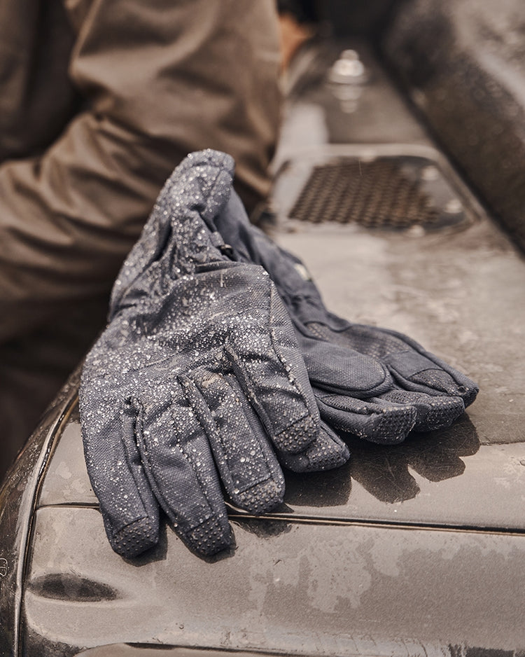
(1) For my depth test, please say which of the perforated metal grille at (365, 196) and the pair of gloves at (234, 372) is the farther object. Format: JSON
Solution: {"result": "perforated metal grille"}
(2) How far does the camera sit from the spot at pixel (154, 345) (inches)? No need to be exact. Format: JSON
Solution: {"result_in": 24}
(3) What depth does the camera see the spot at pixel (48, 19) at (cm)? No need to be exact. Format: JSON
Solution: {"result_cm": 89}
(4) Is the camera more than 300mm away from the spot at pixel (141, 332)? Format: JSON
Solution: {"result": true}
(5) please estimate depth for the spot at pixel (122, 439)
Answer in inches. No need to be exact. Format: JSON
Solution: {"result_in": 22}
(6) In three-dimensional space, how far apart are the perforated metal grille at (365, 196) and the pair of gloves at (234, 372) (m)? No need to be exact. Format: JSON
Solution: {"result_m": 0.43}
